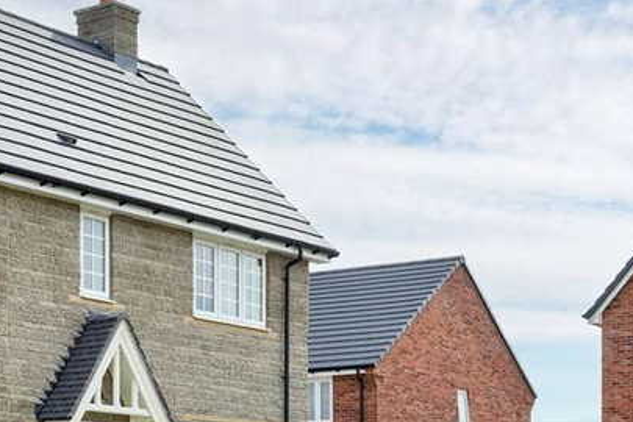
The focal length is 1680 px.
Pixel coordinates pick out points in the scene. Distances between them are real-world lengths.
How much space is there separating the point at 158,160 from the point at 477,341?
1991 centimetres

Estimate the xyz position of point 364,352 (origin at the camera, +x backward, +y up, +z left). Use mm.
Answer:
(-44294, -3736, -1279)

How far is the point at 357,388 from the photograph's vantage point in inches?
1733

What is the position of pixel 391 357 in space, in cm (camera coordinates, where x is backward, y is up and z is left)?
(-4452, -388, -199)

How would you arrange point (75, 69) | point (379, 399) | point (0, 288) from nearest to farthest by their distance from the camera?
1. point (0, 288)
2. point (75, 69)
3. point (379, 399)

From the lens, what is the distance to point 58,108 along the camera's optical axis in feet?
98.4

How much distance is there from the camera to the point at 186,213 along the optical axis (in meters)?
30.0

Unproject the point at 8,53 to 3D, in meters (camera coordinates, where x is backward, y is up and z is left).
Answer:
(-30.76, 2.89, 5.67)

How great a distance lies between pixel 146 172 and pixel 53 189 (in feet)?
10.4

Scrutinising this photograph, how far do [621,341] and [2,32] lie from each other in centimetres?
2086

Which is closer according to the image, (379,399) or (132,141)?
(132,141)

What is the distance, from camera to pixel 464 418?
47.2m

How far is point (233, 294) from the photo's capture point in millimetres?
32082

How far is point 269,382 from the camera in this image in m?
32.7

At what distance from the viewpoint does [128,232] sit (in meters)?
29.5

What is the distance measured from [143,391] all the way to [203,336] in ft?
8.53

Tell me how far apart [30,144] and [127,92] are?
602 centimetres

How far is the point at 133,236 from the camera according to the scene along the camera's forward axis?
29.6 metres

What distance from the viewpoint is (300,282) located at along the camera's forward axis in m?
33.8

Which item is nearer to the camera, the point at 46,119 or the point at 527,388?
the point at 46,119

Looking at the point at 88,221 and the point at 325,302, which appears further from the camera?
the point at 325,302

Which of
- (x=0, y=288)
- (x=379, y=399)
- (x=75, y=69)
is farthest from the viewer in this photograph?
(x=379, y=399)

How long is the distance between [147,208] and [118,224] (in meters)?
0.59
